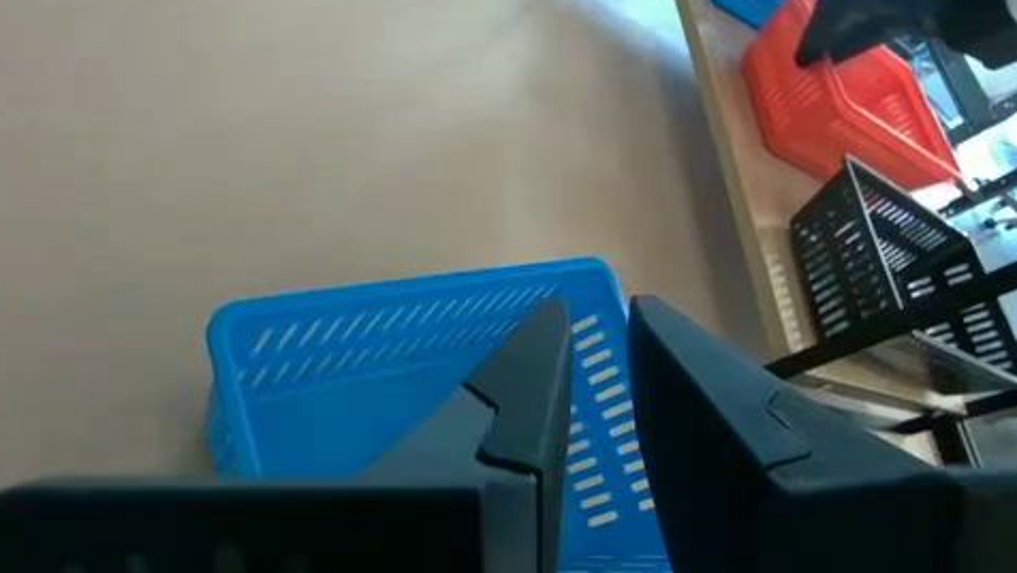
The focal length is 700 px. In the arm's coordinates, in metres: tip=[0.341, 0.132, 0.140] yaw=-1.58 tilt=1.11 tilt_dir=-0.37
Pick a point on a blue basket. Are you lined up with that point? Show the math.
Blue basket: at (362, 368)
Going straight down, the gripper lands at: (296, 528)
Error right in the picture ~ 0.010 m
Error up in the picture ~ 0.052 m
Picture right, in the arm's axes = (cos(yaw), sin(yaw)) = (cos(-1.58), sin(-1.58)) = (-0.009, -1.000)
Picture up, in the arm's axes = (-sin(yaw), cos(yaw)) = (1.000, -0.009)
Move = error right * picture right + error up * picture up = 0.010 * (-0.009, -1.000) + 0.052 * (1.000, -0.009) = (0.052, -0.010) m
Target = tip + move = (0.341, 0.132) + (0.052, -0.010) = (0.393, 0.122) m
Length of the move = sqrt(0.052**2 + (-0.010)**2) = 0.053 m
Lined up (within 0.02 m)? 0.053 >= 0.02, so no
